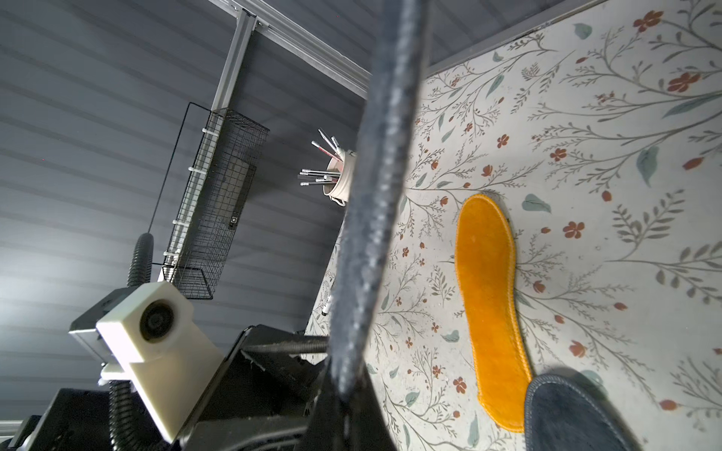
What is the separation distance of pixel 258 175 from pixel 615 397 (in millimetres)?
707

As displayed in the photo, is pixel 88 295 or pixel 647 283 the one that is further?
pixel 88 295

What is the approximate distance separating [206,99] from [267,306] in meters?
0.535

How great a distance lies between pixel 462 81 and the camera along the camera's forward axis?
0.428 metres

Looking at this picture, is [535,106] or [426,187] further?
[426,187]

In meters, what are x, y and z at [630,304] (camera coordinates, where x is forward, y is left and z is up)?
(0.197, -0.219, -0.061)

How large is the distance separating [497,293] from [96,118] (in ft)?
2.509

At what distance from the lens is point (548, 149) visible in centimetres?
27.9

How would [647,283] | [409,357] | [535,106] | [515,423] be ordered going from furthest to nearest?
[409,357], [535,106], [515,423], [647,283]

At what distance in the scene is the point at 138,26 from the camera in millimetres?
515

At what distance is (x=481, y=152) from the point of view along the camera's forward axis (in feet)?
1.171

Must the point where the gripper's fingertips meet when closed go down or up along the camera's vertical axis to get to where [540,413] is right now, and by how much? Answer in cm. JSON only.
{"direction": "down", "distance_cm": 10.5}

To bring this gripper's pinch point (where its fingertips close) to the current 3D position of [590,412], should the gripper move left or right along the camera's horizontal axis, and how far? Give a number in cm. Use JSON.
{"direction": "right", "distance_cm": 18.4}

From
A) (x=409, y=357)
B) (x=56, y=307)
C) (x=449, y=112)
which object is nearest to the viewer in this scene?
(x=409, y=357)

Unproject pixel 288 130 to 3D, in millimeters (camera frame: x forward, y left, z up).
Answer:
(691, 166, 231)

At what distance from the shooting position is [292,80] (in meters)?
0.673

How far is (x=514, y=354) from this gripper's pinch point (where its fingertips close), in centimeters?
23.4

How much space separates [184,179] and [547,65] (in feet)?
2.275

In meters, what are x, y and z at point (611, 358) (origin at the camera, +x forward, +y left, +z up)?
(0.198, -0.205, -0.101)

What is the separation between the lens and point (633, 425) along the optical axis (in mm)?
181

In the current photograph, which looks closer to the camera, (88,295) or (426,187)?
(426,187)

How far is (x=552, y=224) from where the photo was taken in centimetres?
25.7

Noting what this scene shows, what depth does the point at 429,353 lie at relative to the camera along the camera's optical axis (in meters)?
0.344

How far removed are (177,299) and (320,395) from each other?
11.1cm

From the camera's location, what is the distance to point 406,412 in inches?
13.78

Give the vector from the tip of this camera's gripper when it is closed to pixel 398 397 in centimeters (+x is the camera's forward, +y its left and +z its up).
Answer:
(27.5, -7.0, -18.9)

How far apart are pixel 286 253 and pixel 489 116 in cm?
59.2
